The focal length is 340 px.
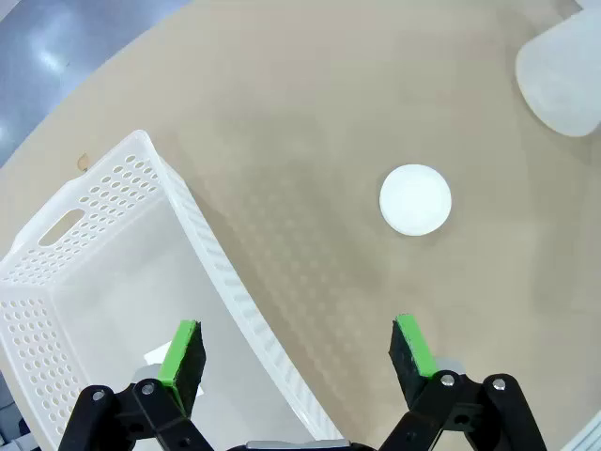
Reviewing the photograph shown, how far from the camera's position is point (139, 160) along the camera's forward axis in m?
0.210

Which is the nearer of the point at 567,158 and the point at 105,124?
the point at 567,158

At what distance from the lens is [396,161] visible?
0.256 m

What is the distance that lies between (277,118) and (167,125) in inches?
3.96

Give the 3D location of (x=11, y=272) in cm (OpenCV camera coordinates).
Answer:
(-23.7, 3.4, 20.6)

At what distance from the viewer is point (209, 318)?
253mm

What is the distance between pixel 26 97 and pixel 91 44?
41.1 centimetres

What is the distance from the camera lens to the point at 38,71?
1.103 meters

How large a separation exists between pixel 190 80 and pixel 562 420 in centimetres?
47.4

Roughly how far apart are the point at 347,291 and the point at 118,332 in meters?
0.199

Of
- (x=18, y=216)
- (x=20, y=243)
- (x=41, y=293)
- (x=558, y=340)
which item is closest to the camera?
(x=20, y=243)

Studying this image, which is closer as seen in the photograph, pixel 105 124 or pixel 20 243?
pixel 20 243

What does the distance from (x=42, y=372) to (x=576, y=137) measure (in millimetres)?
534

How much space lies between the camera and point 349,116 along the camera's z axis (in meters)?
0.264

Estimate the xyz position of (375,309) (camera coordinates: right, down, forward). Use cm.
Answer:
(5.6, 5.8, 24.3)

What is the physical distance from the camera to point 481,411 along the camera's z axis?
90mm

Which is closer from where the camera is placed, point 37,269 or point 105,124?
point 37,269

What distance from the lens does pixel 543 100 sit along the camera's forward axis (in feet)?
0.810

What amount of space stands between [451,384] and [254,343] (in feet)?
0.392

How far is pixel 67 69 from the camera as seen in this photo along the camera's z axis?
3.535 ft

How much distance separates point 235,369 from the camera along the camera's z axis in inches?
9.69

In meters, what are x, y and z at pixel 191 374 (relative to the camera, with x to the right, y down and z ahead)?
(-0.042, 0.055, 0.120)

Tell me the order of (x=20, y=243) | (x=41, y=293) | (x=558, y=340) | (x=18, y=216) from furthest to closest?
1. (x=18, y=216)
2. (x=41, y=293)
3. (x=558, y=340)
4. (x=20, y=243)
